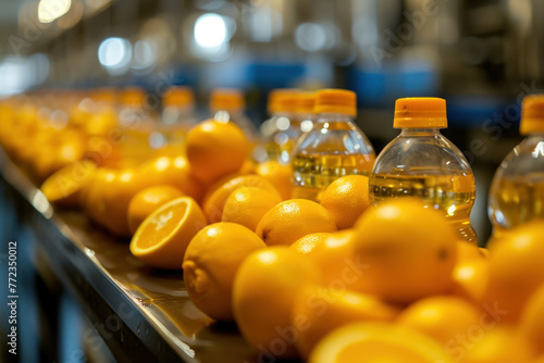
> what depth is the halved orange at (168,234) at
827 mm or so.
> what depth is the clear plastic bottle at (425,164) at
780 mm or so.
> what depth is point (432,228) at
581 mm or so.
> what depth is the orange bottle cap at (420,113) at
722 mm or so.
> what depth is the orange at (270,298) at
600 mm or so.
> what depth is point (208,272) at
669 mm or so.
